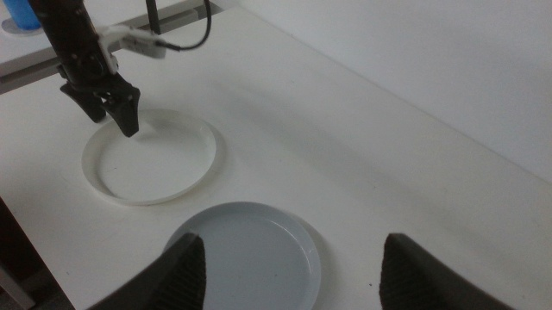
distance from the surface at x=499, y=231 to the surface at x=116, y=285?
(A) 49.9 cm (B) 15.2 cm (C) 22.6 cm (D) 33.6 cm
A
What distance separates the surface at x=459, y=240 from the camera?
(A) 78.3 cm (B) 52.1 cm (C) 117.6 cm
B
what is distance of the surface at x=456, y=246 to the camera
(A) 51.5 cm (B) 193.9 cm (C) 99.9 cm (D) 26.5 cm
A
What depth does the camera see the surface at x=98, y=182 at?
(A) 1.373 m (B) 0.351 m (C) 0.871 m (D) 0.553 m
D
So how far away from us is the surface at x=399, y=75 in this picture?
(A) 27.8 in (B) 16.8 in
A
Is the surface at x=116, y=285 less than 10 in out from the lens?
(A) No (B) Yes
A
